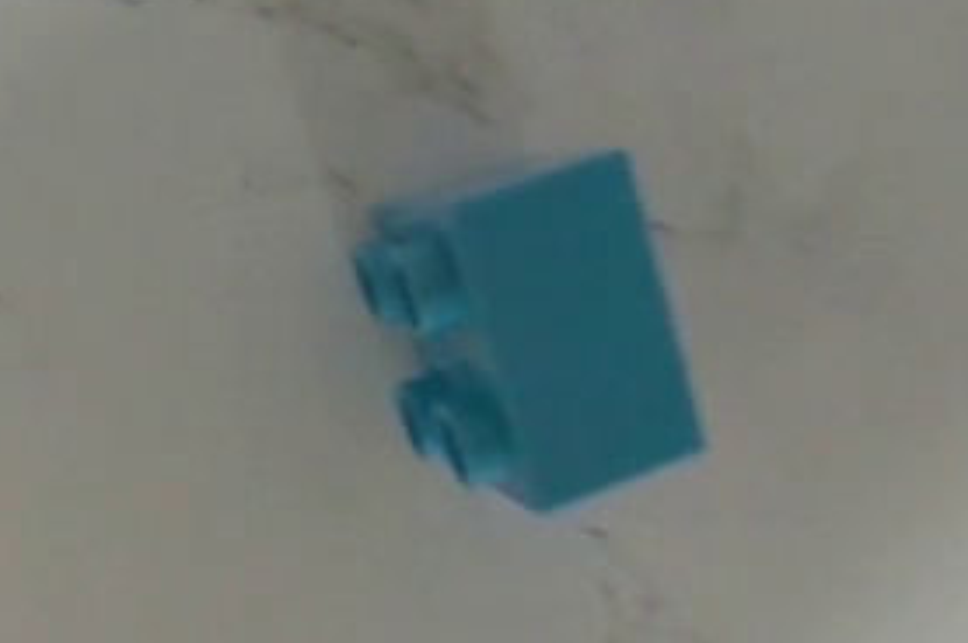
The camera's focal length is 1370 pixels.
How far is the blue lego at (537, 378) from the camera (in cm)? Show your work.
Actual span ≈ 3.2 cm
Edge pixels: (484, 185), (572, 505)
Apparent span = √((572 - 484)² + (505 - 185)²) = 332 px
Distance from the camera = focal length · actual span / apparent span = 1370 · 3.2 / 332 = 13.2 cm
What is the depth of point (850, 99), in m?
0.174
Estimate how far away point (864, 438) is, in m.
0.181
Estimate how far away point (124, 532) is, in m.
0.150
